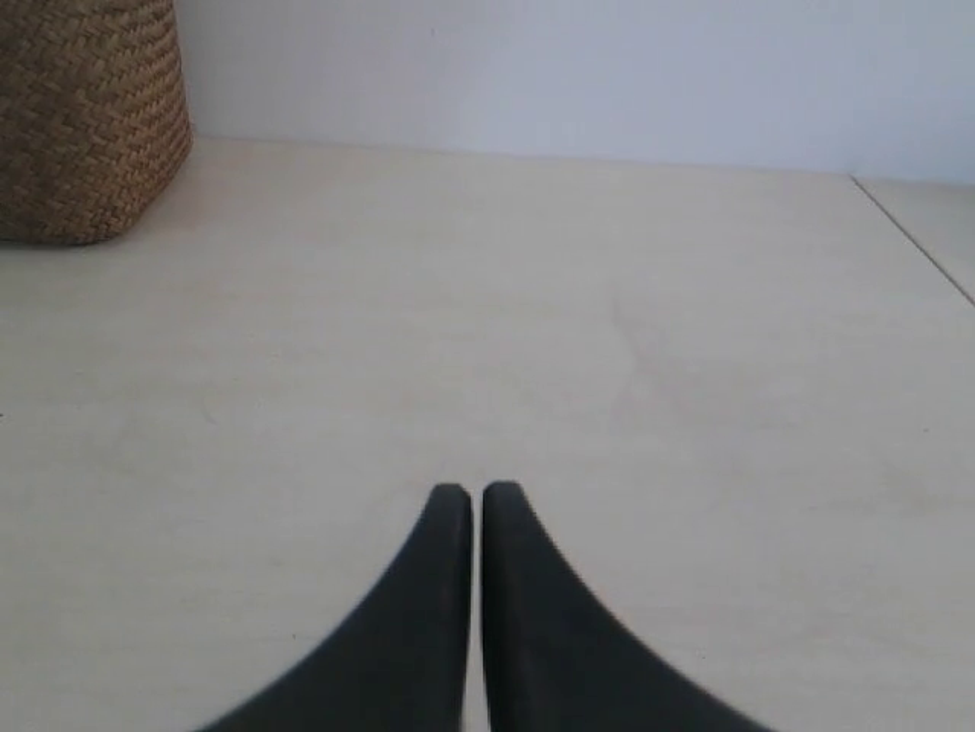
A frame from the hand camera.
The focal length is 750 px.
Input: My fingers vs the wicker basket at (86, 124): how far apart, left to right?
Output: 23.2 cm to the left or so.
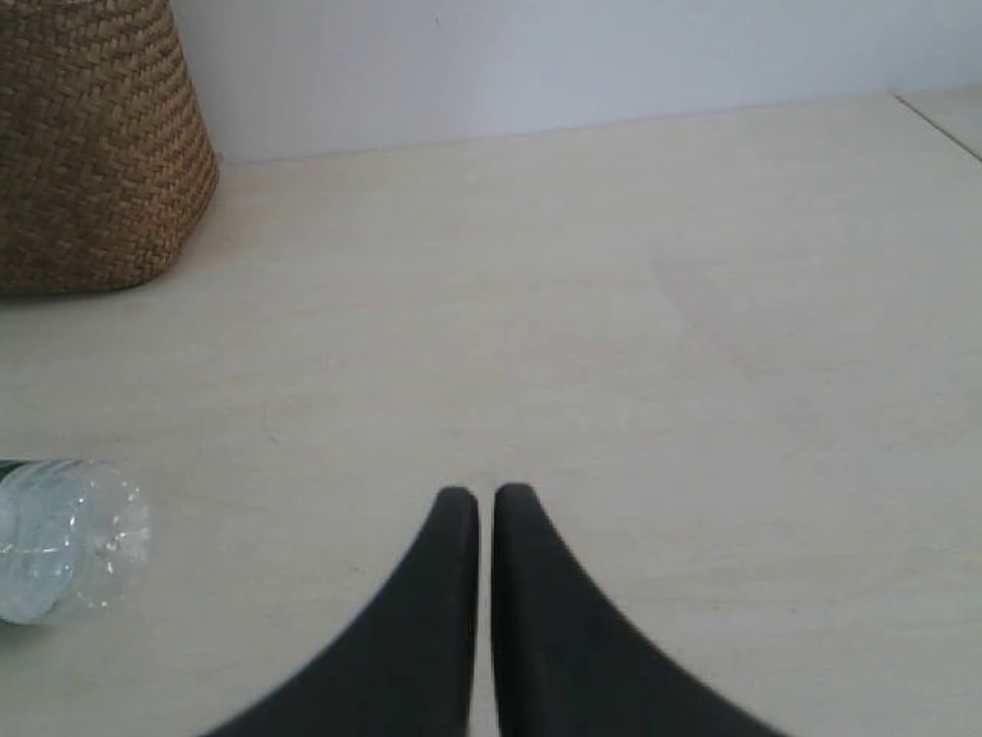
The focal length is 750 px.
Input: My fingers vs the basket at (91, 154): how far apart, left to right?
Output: 23.1 cm to the left or so.
